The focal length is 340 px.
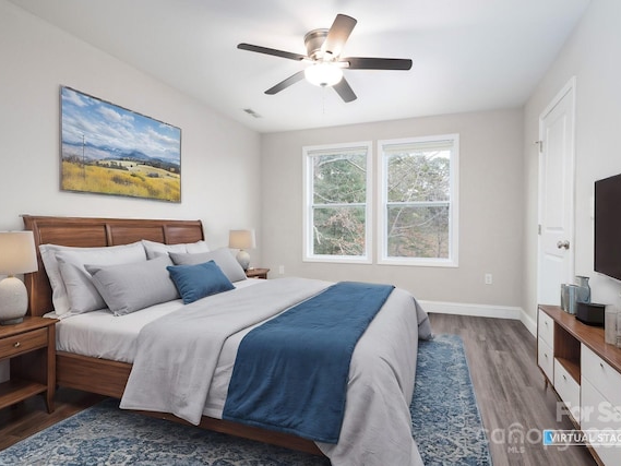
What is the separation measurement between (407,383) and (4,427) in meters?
2.40

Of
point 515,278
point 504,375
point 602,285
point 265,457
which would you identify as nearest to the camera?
point 265,457

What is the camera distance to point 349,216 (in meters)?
5.17

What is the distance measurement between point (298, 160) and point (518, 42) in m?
3.24

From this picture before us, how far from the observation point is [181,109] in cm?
391

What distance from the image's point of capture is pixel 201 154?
4226mm

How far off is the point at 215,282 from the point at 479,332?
9.49 ft

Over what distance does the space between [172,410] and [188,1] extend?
2.57m

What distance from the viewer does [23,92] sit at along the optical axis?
97.9 inches

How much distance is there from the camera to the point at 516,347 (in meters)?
3.29

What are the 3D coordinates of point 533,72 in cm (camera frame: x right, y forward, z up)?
(216, 327, 155)

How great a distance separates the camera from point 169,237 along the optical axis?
3660mm

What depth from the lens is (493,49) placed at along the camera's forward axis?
286 cm

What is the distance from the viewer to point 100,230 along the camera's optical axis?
2981 mm

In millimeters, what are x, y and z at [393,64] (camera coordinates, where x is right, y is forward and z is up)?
(600, 2463, 1211)

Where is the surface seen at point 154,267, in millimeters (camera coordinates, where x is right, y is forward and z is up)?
(-1215, 2721, -273)

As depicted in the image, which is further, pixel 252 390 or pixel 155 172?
pixel 155 172

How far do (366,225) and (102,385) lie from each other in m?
3.69

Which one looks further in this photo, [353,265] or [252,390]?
[353,265]

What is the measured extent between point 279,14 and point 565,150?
2518 millimetres

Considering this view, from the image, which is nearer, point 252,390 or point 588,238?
point 252,390

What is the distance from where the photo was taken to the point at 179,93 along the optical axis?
387 centimetres

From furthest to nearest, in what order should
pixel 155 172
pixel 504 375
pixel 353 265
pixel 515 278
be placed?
1. pixel 353 265
2. pixel 515 278
3. pixel 155 172
4. pixel 504 375
